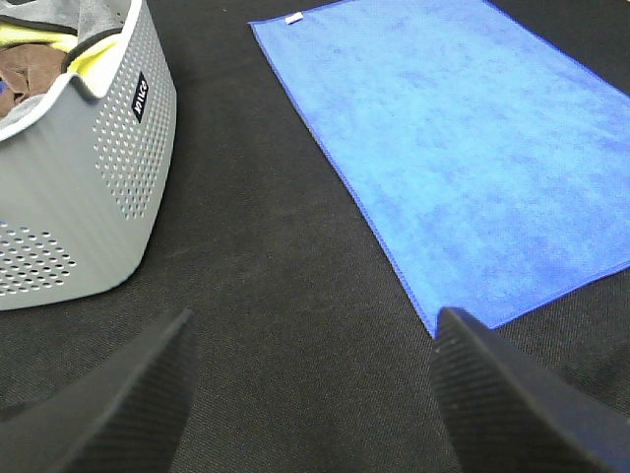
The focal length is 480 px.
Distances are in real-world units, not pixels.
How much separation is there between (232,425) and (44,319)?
20.3 centimetres

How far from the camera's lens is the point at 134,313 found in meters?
0.427

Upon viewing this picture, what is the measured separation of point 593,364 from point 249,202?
0.328 metres

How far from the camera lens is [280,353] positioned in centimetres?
38.8

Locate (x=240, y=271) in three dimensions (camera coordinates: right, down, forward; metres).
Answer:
(-0.066, 0.052, 0.445)

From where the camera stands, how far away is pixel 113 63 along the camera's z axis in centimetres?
42.2

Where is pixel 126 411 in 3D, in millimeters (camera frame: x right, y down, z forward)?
(-30, 32, 80)

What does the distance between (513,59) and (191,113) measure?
408 millimetres

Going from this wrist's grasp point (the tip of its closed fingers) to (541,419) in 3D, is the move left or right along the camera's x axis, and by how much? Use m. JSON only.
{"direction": "right", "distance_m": 0.034}

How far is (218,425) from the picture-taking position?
357mm

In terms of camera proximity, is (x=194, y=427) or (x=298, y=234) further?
(x=298, y=234)

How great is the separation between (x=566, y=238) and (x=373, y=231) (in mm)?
168

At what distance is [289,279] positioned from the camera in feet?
1.423

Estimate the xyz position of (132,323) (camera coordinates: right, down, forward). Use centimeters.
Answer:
(-15.5, 9.4, 42.1)

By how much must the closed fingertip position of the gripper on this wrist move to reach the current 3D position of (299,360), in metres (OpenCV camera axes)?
(-0.010, 0.082, 0.262)

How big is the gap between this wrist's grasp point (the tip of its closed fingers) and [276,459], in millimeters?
258

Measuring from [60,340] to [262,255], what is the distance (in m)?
0.184

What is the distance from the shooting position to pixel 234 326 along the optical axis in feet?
1.340

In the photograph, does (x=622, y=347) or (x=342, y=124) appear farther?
(x=342, y=124)

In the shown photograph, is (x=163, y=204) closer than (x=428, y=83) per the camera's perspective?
Yes

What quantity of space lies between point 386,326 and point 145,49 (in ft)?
1.197

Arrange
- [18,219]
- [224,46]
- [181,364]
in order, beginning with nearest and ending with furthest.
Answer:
1. [181,364]
2. [18,219]
3. [224,46]

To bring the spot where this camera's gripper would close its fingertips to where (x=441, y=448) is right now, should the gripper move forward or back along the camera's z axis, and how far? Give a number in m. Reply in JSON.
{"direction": "forward", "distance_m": 0.210}

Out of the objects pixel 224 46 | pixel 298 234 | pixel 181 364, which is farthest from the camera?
pixel 224 46

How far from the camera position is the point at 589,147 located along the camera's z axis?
500mm

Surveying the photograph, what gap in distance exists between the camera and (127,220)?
1.404 feet

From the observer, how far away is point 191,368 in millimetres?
117
